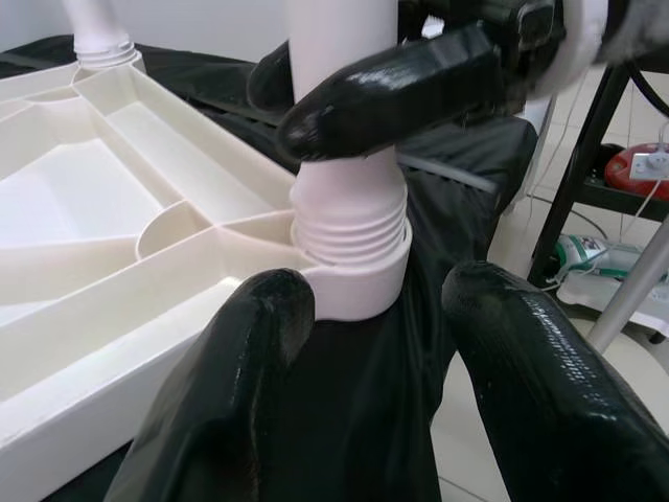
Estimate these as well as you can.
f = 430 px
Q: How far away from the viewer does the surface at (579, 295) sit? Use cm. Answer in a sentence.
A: In this image, the depth of the surface at (579, 295) is roughly 98.0 cm.
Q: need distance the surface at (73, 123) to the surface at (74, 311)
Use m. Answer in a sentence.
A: Going straight from the surface at (73, 123) to the surface at (74, 311) covers 0.227 m.
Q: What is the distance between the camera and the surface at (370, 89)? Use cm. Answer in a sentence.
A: From where the picture was taken, the surface at (370, 89) is about 10.9 cm away.
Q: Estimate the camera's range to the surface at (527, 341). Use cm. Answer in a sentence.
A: Seen from the camera, the surface at (527, 341) lies at a depth of 6.7 cm.
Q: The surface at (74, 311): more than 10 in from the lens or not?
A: No.
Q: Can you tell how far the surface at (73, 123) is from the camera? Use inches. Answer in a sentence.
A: The camera is separated from the surface at (73, 123) by 12.6 in.
